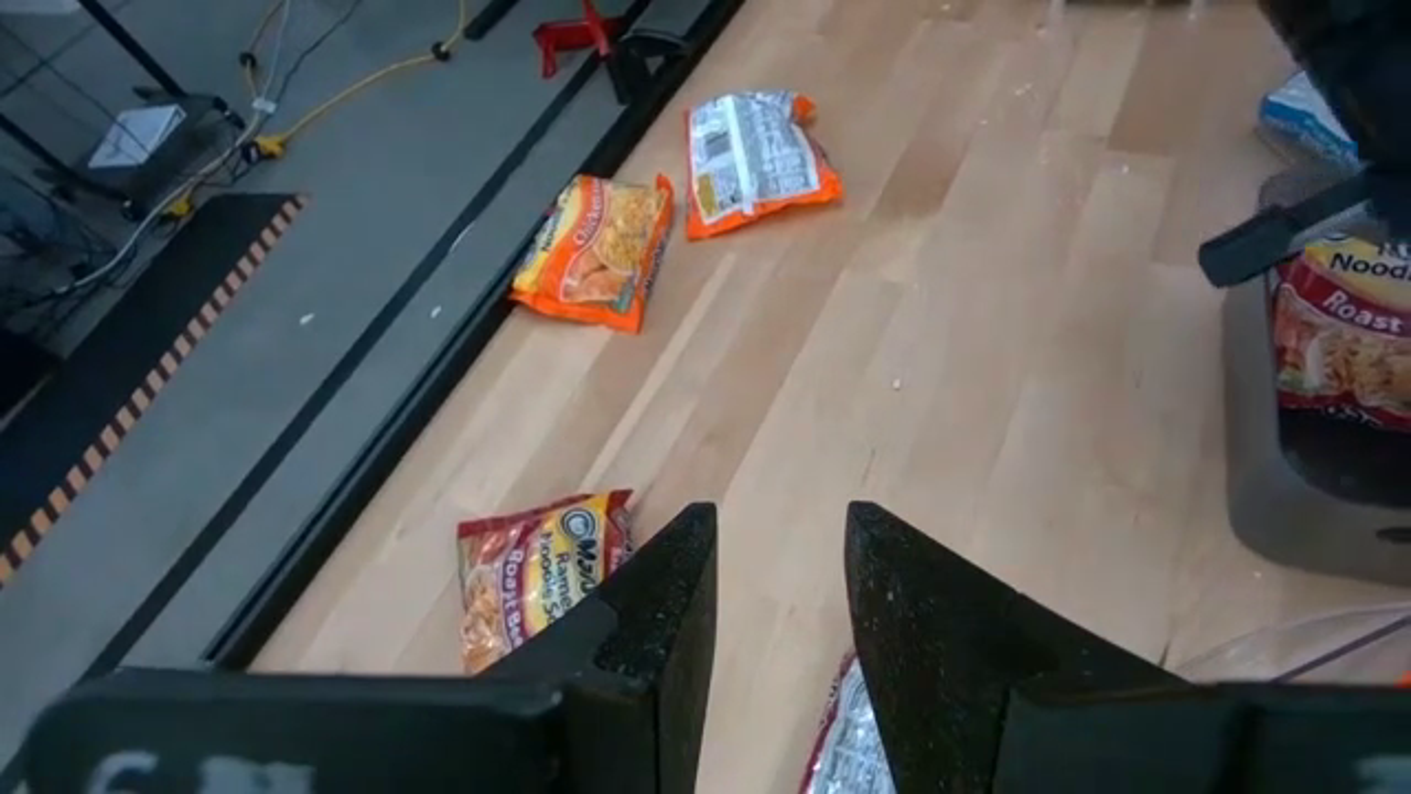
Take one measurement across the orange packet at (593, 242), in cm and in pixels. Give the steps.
Real size ≈ 9.3 cm
Edge pixels: (543, 227), (659, 262)
Size in pixels = √((659 − 543)² + (262 − 227)²) = 121 px
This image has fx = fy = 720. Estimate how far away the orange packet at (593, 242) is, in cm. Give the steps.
Depth = focal length × real size / size in pixels = 720 × 9.3 / 121 = 55.3 cm
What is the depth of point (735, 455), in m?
0.452
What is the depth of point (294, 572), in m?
0.469
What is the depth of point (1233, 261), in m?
0.301
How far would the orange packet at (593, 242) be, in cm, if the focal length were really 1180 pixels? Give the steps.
Depth = focal length × real size / size in pixels = 1180 × 9.3 / 121 = 90.7 cm
